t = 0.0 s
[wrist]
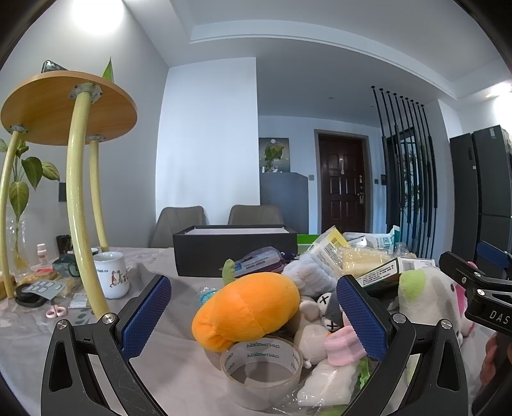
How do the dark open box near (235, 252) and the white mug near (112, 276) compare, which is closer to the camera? The white mug
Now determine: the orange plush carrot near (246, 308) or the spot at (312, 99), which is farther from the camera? The spot at (312, 99)
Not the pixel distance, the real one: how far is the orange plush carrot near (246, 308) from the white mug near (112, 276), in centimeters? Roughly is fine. 31 cm
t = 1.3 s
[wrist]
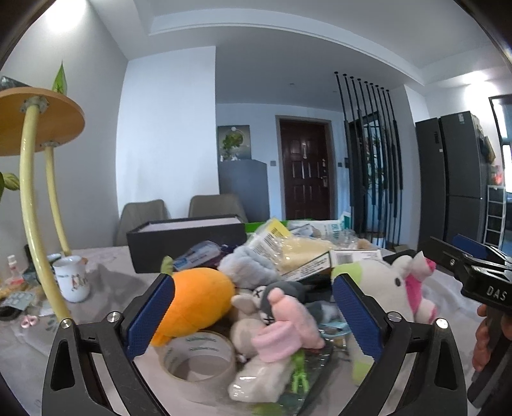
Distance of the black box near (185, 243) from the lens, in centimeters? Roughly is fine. 47 cm
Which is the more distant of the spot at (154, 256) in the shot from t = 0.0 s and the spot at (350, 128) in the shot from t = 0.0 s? The spot at (350, 128) in the shot from t = 0.0 s
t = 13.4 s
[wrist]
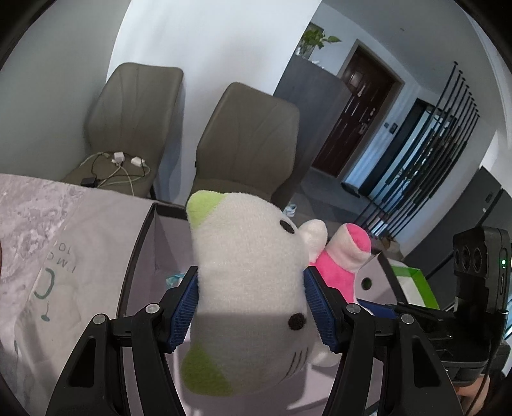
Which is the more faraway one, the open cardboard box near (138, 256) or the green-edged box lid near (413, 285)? The green-edged box lid
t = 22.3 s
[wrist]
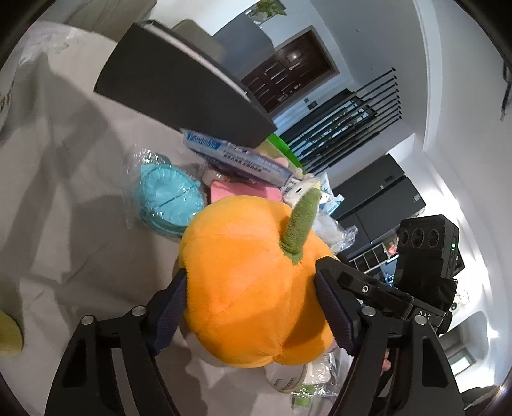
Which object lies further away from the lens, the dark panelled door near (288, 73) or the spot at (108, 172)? The dark panelled door near (288, 73)
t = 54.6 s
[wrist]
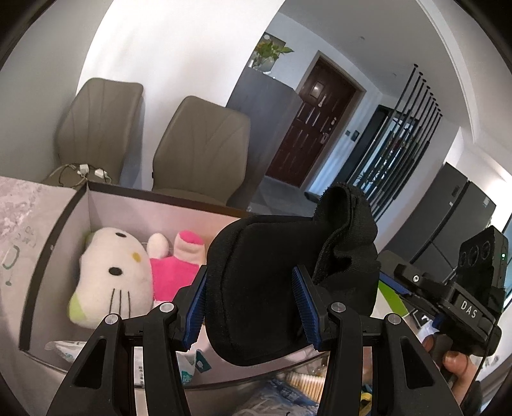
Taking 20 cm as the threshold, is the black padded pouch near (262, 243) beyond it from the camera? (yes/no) No
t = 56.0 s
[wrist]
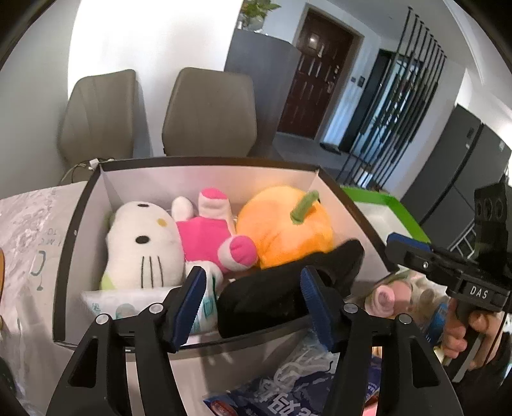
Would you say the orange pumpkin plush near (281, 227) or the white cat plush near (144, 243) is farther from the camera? The orange pumpkin plush
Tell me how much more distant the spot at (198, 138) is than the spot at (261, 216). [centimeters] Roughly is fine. 63 cm
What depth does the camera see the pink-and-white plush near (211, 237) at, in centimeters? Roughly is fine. 22 cm
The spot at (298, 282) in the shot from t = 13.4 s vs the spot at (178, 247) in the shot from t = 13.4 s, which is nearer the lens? The spot at (298, 282) in the shot from t = 13.4 s
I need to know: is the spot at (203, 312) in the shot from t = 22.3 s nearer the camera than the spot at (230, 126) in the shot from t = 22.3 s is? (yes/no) Yes
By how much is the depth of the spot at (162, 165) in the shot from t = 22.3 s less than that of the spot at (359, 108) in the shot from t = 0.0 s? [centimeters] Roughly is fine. 209 cm
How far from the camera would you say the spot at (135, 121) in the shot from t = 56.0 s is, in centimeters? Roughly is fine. 82 cm
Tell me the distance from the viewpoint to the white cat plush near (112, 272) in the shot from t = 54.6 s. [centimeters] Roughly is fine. 14 cm
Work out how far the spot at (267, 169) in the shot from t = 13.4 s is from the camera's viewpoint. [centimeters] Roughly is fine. 95 cm
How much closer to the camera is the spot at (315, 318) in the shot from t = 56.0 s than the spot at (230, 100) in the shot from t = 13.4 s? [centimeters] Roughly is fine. 66 cm
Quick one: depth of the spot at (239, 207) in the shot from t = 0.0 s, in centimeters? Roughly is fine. 148 cm
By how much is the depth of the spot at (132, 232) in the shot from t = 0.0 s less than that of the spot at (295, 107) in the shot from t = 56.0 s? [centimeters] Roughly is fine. 138 cm
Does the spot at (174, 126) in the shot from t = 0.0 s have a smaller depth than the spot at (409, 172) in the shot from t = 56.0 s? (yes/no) Yes
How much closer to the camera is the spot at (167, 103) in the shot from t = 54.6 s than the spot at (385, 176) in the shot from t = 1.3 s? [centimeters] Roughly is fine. 133 cm
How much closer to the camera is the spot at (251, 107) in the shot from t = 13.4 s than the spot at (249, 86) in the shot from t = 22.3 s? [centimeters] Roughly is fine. 179 cm
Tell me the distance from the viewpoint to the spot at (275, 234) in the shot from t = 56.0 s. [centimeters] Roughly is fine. 23 cm
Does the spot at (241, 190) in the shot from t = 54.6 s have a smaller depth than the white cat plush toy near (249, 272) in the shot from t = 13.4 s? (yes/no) No
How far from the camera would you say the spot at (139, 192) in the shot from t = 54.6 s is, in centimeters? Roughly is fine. 20 cm
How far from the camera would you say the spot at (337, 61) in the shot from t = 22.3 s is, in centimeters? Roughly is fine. 222 cm
